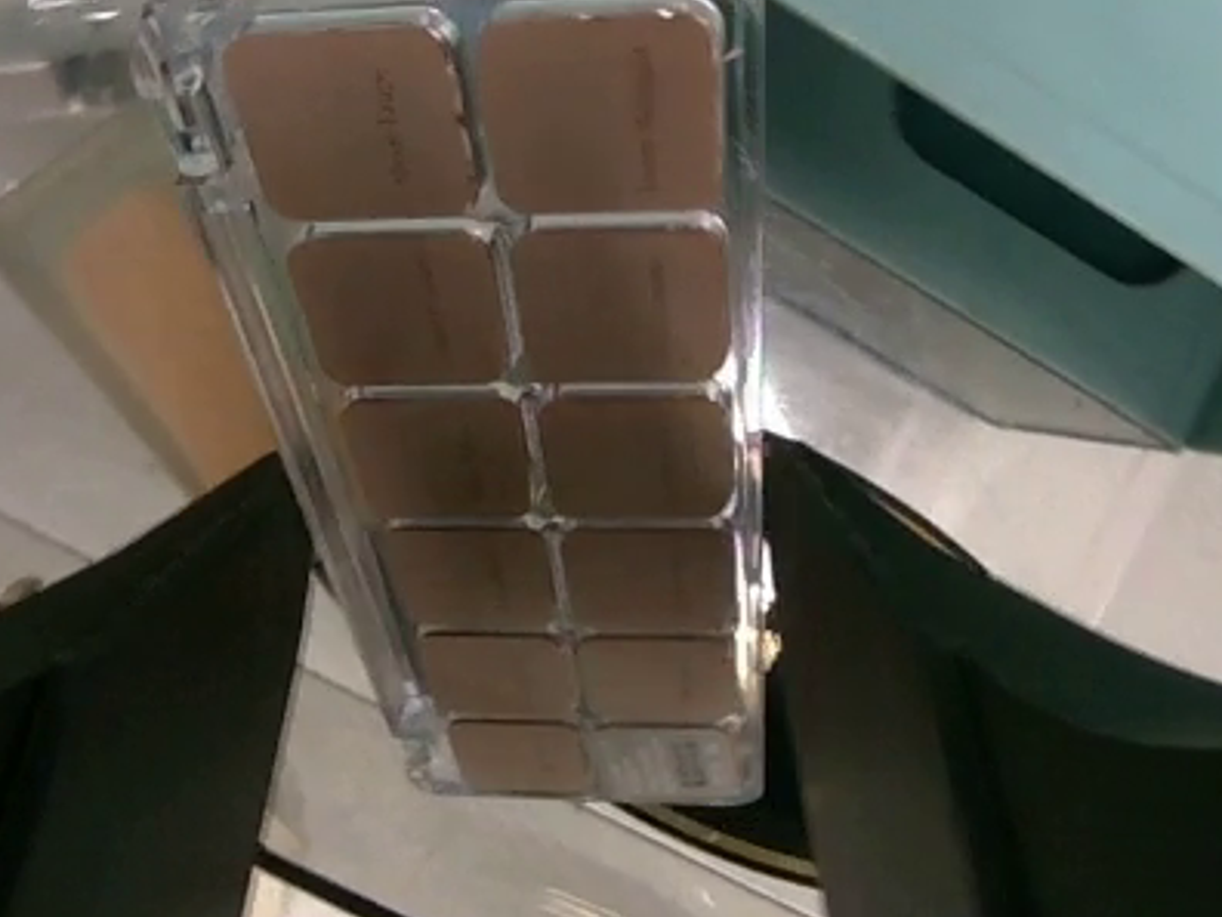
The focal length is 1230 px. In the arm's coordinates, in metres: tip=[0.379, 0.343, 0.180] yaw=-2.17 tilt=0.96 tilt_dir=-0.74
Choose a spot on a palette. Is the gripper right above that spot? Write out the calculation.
Palette: pixel (467, 155)
Where the gripper would land: (537, 475)
Gap right in the image ≈ -0.013 m
Gap up in the image ≈ 0.028 m
Image right, in the arm's axes = (cos(yaw), sin(yaw)) = (cos(-2.17), sin(-2.17)) = (-0.564, -0.826)
Image up, in the arm's axes = (-sin(yaw), cos(yaw)) = (0.826, -0.564)
Move = gap right × image right + gap up × image up = -0.013 × (-0.564, -0.826) + 0.028 × (0.826, -0.564) = (0.030, -0.005) m
New position = tip + move = (0.379, 0.343) + (0.030, -0.005) = (0.409, 0.338) m
Length of the move = √(0.030² + (-0.005)²) = 0.030 m
Lined up (within 0.02 m)? 0.030 ≥ 0.02, so no
